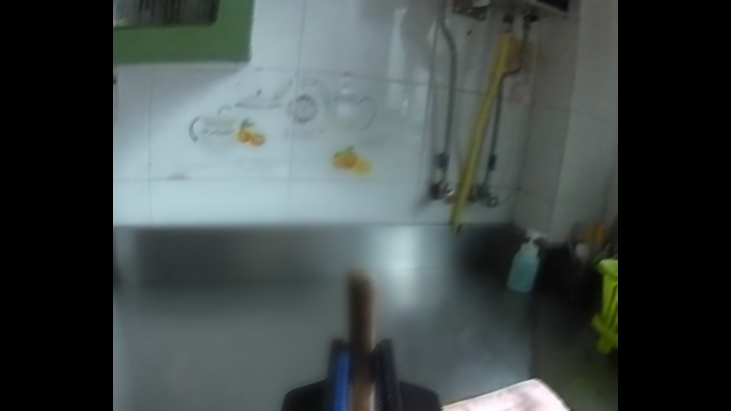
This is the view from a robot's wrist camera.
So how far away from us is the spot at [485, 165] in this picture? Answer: Its depth is about 1.102 m.
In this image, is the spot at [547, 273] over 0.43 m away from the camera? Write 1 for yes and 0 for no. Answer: 1
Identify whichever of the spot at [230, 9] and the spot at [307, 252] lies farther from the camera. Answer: I'd go with the spot at [307, 252].
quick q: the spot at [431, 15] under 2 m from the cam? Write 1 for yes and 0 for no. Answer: 1
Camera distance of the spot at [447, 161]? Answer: 1.075 m, roughly.
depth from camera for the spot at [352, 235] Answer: Around 1.049 m.
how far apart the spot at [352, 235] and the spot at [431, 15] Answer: They're about 0.579 m apart.
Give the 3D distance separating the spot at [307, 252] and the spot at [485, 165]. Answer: Close to 0.516 m.
